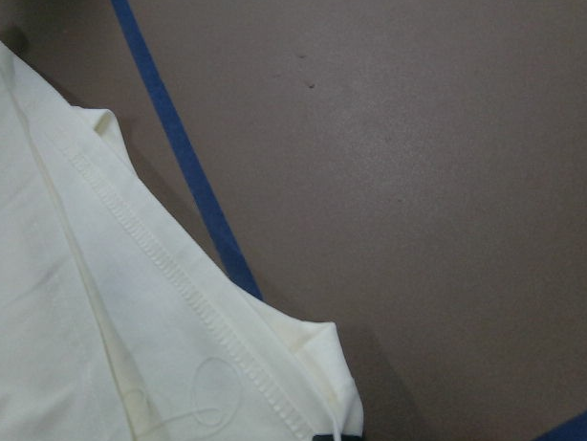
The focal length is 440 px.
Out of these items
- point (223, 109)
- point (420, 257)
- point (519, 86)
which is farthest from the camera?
point (223, 109)

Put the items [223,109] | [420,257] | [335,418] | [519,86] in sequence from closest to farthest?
[335,418] → [420,257] → [519,86] → [223,109]

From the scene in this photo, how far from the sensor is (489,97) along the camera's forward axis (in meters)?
0.210

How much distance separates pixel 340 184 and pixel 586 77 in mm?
125

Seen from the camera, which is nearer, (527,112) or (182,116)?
(527,112)

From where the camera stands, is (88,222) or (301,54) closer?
(88,222)

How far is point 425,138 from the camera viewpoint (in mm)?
208

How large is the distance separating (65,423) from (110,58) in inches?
7.83

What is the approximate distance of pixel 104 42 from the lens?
271 mm

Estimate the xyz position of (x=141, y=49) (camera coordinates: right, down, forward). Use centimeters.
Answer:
(-9.1, -10.2, 26.4)

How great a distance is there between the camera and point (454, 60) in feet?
0.725

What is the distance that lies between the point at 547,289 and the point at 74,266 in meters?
0.207

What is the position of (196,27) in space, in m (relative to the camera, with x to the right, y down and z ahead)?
(-0.057, -0.114, 0.263)

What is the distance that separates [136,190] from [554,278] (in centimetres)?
19.1

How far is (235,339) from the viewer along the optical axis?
0.183 m

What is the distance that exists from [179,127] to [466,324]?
6.73 inches

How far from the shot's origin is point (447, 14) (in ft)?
0.762

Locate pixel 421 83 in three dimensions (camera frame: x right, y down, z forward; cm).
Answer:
(6.4, -6.8, 22.0)

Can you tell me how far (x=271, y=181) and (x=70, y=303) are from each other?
10.9cm

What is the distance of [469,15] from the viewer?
229 millimetres

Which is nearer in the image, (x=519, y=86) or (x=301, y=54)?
(x=519, y=86)

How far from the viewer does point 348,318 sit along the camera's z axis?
184mm

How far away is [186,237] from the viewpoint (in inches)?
8.17
